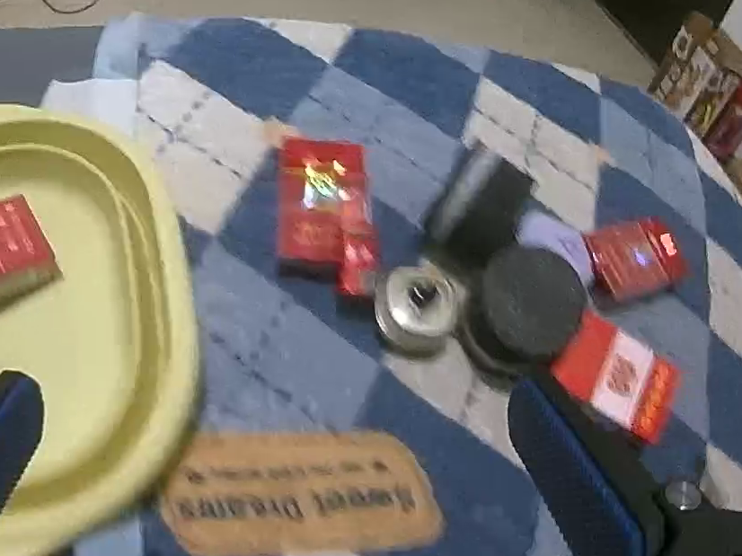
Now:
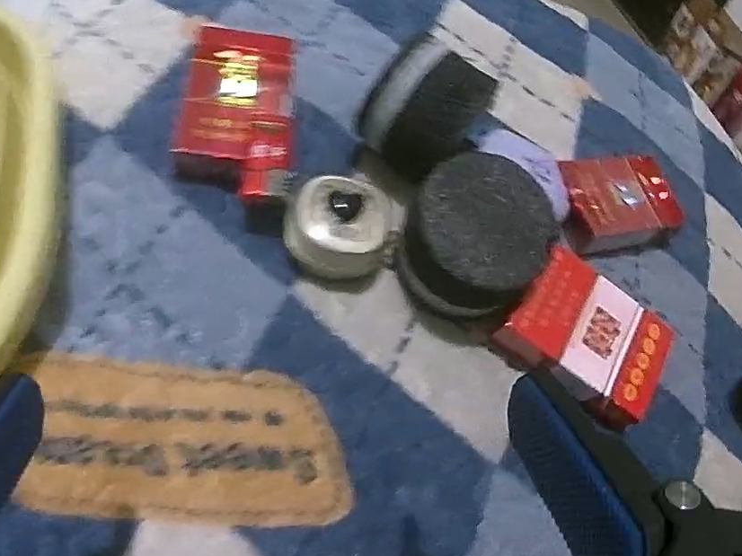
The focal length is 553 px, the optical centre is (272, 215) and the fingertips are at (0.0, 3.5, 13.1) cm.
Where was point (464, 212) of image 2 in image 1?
[516, 298]
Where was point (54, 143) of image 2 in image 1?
[182, 257]
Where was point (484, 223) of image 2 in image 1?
[532, 306]
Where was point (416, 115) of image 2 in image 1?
[475, 221]
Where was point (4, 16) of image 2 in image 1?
[107, 132]
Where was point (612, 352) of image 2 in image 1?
[630, 391]
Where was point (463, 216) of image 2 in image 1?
[516, 301]
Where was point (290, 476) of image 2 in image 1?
[395, 509]
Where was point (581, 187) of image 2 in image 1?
[602, 254]
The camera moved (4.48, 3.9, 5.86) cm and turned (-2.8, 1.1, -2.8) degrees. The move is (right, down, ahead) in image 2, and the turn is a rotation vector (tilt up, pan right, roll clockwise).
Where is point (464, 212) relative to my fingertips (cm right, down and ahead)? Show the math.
Match in image 1: (516, 298)
Lens distortion: too large to triangulate
Depth by eye ≈ 22.7 cm
Right of the camera ≈ 8.2 cm
Down from the camera ≈ -0.1 cm
Offset = (right, down, depth) − fingertips = (8.2, -0.1, 22.7) − (0.0, 3.5, 13.1) = (8.2, -3.6, 9.6) cm
Is that point where the fingertips would close? no
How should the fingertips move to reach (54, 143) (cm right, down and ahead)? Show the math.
Match in image 1: (182, 257)
Lens distortion: too large to triangulate
Depth by eye ≈ 23.2 cm
Right of the camera ≈ -9.7 cm
Down from the camera ≈ -3.2 cm
Offset = (right, down, depth) − fingertips = (-9.7, -3.2, 23.2) − (0.0, 3.5, 13.1) = (-9.7, -6.7, 10.1) cm
Is that point where the fingertips would close? no
